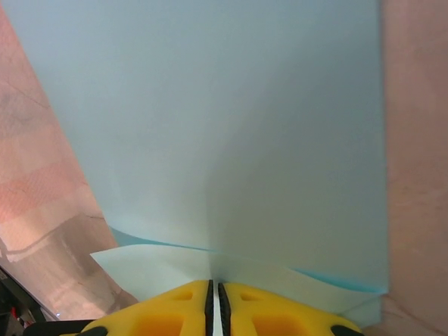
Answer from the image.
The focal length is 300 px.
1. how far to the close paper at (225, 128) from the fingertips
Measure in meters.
That's about 0.054 meters.
